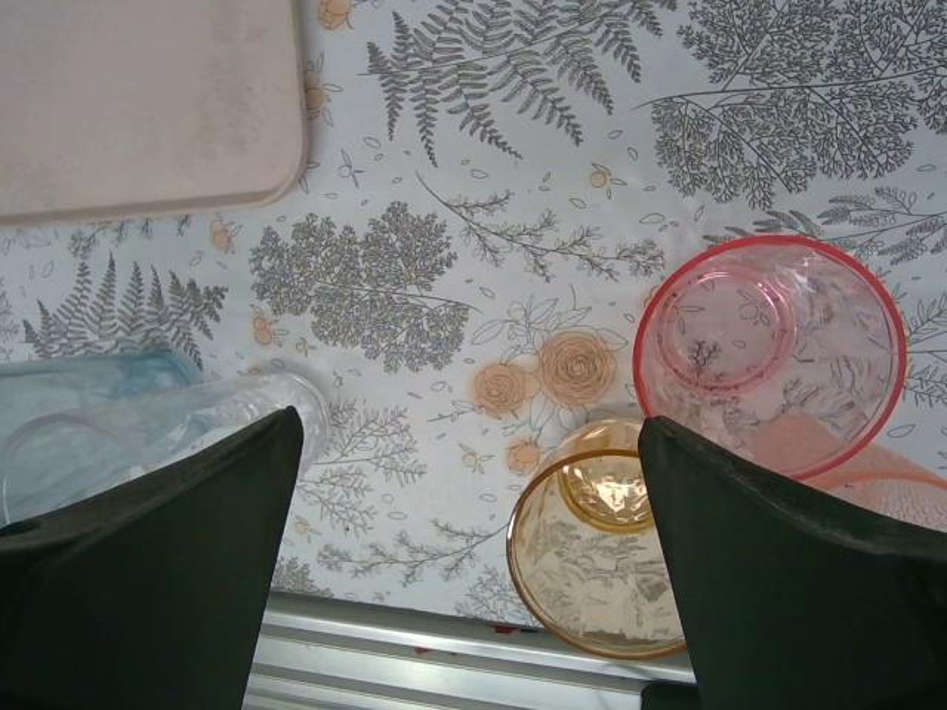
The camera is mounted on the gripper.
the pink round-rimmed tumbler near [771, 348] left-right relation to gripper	right
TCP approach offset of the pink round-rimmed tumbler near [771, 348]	96 mm
